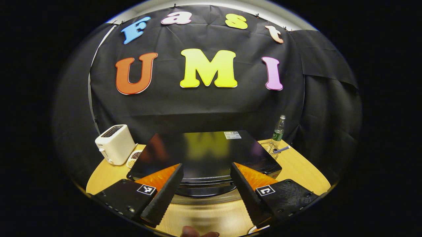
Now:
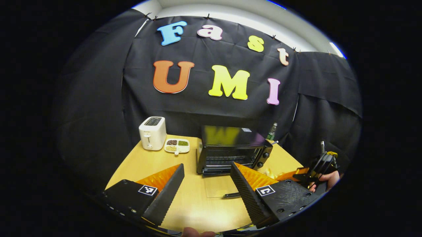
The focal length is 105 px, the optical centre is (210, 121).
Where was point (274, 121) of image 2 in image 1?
[281, 112]
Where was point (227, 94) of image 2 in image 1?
[207, 83]
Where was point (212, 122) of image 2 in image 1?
[192, 123]
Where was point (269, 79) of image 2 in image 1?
[263, 58]
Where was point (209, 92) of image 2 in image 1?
[181, 84]
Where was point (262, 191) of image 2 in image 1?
on the gripper
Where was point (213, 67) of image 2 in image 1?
[182, 52]
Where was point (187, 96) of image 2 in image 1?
[154, 94]
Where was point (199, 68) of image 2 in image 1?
[165, 57]
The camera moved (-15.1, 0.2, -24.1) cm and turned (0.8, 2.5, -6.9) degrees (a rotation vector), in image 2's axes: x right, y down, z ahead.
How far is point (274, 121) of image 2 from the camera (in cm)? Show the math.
In image 1: (281, 112)
Lens distortion: too large to triangulate
Depth ≈ 92.1 cm
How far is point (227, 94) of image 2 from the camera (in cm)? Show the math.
In image 1: (207, 83)
Lens distortion: too large to triangulate
Depth ≈ 80.9 cm
